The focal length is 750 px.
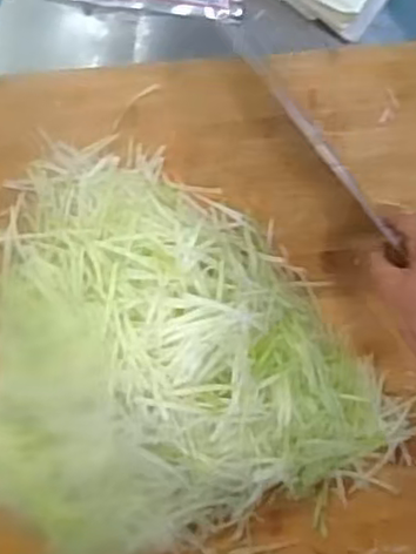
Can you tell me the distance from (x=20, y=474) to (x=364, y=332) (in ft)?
0.957

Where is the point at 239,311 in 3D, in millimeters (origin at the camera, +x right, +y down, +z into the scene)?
(19, 23, 507)

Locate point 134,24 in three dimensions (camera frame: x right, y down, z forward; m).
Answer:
(-0.064, -0.219, 0.646)

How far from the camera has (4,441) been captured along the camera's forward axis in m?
0.549

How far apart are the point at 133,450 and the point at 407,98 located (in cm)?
37.3

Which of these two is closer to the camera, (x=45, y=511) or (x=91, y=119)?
(x=45, y=511)

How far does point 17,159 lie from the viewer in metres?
0.578

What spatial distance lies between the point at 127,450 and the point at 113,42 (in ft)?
1.143

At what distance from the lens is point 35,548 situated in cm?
54.6

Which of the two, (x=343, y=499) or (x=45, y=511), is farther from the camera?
(x=343, y=499)

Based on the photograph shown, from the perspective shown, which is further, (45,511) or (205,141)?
(205,141)

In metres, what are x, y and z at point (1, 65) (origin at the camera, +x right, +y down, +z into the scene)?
(-0.178, -0.184, 0.632)

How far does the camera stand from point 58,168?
0.580 m

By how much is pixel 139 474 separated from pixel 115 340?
103 mm

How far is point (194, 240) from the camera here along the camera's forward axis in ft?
1.735

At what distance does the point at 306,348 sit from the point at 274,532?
0.479 feet

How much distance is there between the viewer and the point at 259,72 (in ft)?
2.061

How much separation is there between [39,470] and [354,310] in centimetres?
27.7

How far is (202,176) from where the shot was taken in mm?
608

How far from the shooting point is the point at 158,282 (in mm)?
514

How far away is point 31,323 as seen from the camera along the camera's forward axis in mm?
538
